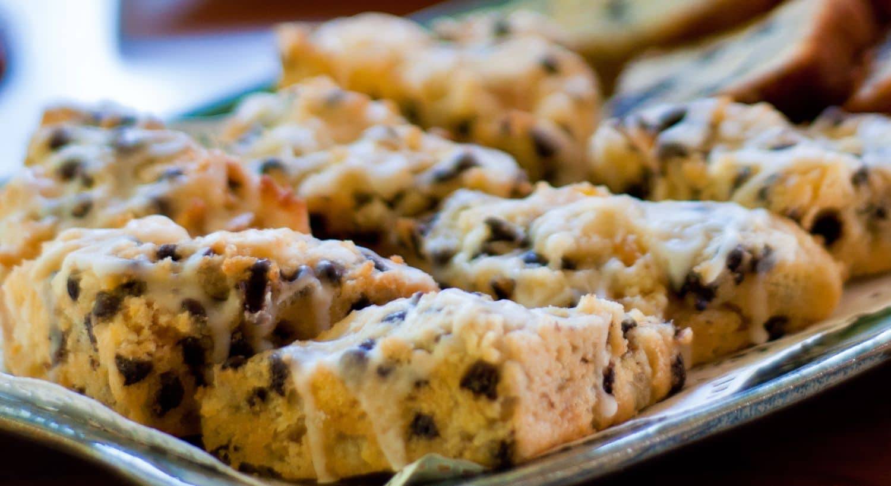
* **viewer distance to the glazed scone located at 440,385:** 24.1 cm.
